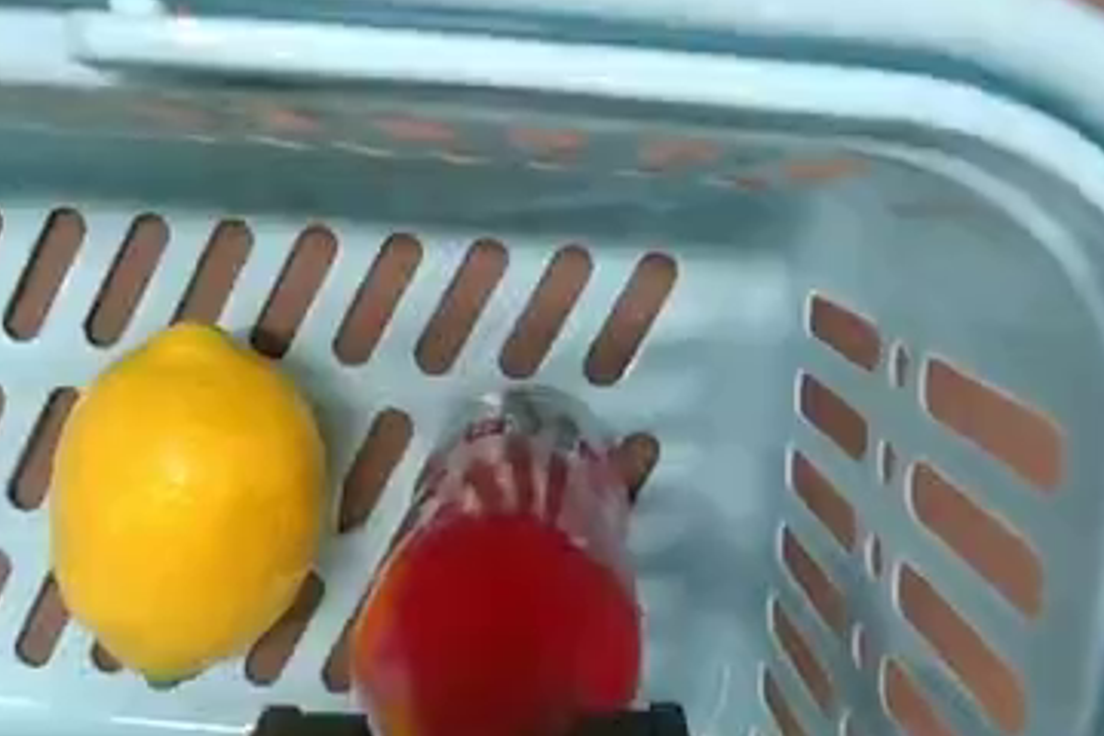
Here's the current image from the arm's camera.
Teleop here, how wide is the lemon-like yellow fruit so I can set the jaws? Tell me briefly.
2.9 inches
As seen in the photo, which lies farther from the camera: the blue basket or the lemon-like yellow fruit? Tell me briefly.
The lemon-like yellow fruit, by depth.
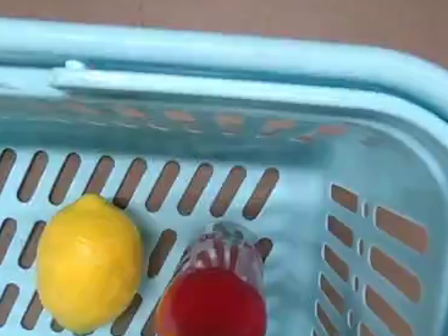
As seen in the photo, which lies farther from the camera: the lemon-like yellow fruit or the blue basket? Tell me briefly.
The lemon-like yellow fruit, by depth.
